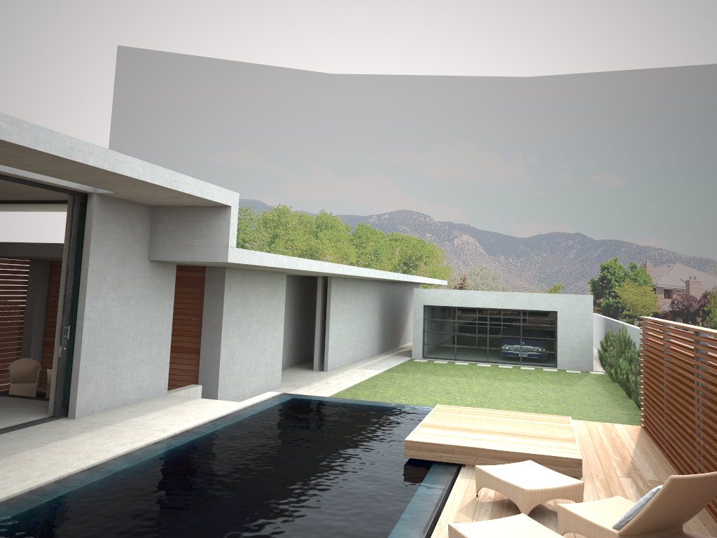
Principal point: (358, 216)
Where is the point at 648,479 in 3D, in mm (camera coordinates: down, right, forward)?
(2965, 3280, 6993)

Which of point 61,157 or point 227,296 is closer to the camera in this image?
point 61,157

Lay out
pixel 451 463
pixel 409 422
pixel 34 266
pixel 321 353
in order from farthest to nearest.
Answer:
pixel 321 353
pixel 34 266
pixel 409 422
pixel 451 463

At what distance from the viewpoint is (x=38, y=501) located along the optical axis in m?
5.60

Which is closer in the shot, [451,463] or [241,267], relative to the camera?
[451,463]

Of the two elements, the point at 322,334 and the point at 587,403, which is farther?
the point at 322,334

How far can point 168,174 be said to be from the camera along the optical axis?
842 cm

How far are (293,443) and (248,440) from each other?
0.59m

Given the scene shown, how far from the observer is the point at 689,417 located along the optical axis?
23.1 ft

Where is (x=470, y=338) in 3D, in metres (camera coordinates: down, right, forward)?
(4.78, 4.39, 24.32)

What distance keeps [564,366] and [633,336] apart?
3.56m

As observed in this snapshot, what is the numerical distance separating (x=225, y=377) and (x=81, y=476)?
675cm

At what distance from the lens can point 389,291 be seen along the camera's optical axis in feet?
90.1

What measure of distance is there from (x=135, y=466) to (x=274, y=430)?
2319 millimetres

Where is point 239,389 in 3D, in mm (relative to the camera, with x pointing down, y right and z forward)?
(3813, -2631, 13716)

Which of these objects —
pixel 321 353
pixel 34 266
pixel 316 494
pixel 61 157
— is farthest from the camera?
pixel 321 353

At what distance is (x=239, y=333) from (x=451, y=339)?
1273cm

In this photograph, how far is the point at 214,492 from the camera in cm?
600

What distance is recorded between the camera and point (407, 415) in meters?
10.1

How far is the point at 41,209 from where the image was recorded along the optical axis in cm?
1176

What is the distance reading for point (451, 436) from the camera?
7.67 meters

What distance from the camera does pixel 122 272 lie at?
983cm

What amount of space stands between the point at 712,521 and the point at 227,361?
958 centimetres
